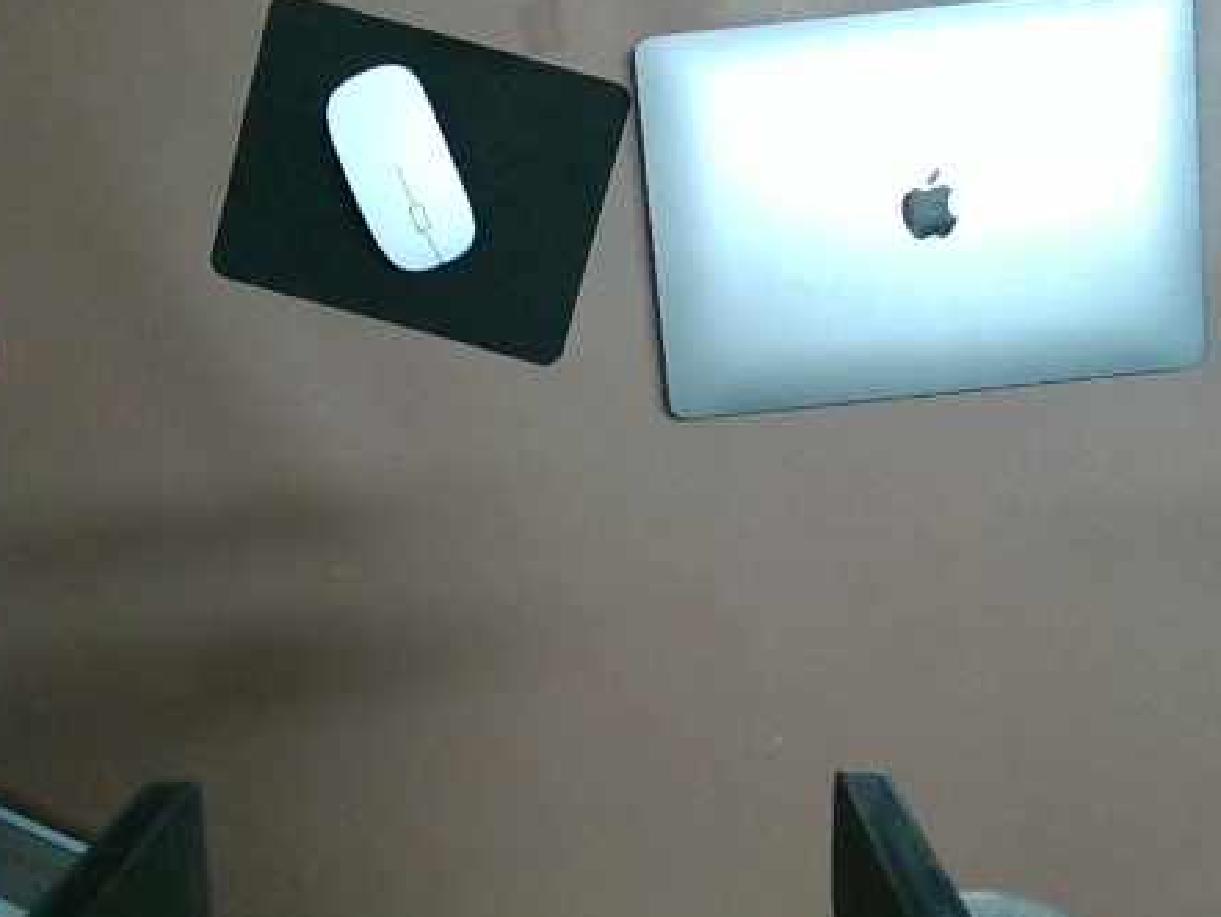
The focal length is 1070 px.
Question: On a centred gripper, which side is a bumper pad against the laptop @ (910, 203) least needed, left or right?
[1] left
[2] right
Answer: 1

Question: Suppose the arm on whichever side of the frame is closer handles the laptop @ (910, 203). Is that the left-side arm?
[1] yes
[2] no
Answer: 2

